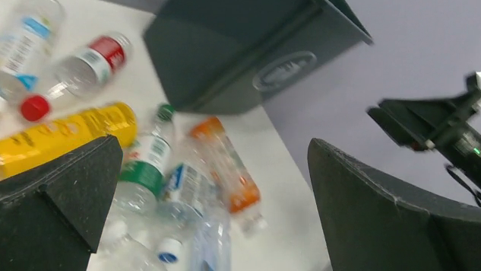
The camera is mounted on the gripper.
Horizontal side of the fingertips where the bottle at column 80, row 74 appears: left
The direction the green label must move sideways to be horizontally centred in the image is right.
